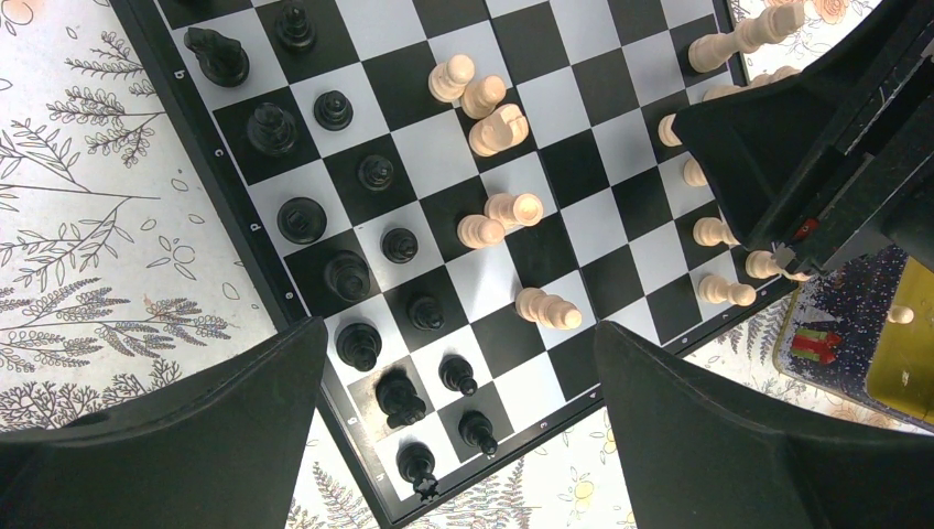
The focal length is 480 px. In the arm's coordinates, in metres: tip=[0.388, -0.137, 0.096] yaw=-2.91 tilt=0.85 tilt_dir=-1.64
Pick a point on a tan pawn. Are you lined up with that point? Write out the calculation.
Tan pawn: pixel (485, 93)
Spot straight below the gripper: (416, 301)
Error right in the image ~ 0.024 m
Error up in the image ~ 0.088 m
Image right, in the arm's axes = (cos(yaw), sin(yaw)) = (cos(-2.91), sin(-2.91)) = (-0.973, -0.230)
Image up, in the arm's axes = (-sin(yaw), cos(yaw)) = (0.230, -0.973)
Move = error right * image right + error up * image up = 0.024 * (-0.973, -0.230) + 0.088 * (0.230, -0.973) = (-0.003, -0.091) m
New position = tip + move = (0.388, -0.137) + (-0.003, -0.091) = (0.385, -0.228) m
Length of the move = sqrt((-0.003)**2 + (-0.091)**2) = 0.091 m
Lined up (within 0.02 m)? 0.091 >= 0.02, so no
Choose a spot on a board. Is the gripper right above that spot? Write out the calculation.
Board: pixel (588, 57)
Spot straight below the gripper: (416, 301)
Error right in the image ~ 0.087 m
Error up in the image ~ 0.118 m
Image right, in the arm's axes = (cos(yaw), sin(yaw)) = (cos(-2.91), sin(-2.91)) = (-0.973, -0.230)
Image up, in the arm's axes = (-sin(yaw), cos(yaw)) = (0.230, -0.973)
Move = error right * image right + error up * image up = 0.087 * (-0.973, -0.230) + 0.118 * (0.230, -0.973) = (-0.058, -0.135) m
New position = tip + move = (0.388, -0.137) + (-0.058, -0.135) = (0.330, -0.272) m
Length of the move = sqrt((-0.058)**2 + (-0.135)**2) = 0.147 m
Lined up (within 0.02 m)? 0.147 >= 0.02, so no
